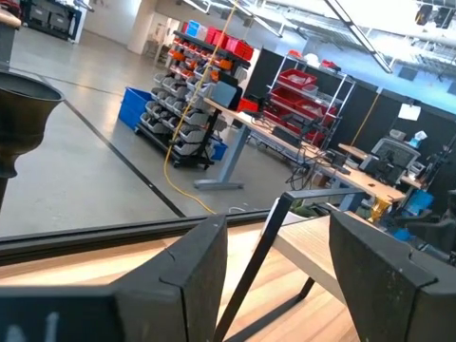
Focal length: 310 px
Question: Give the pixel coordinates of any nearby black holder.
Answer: (3, 142)

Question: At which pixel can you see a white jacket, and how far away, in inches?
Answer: This image doesn't seem to have a white jacket in it.

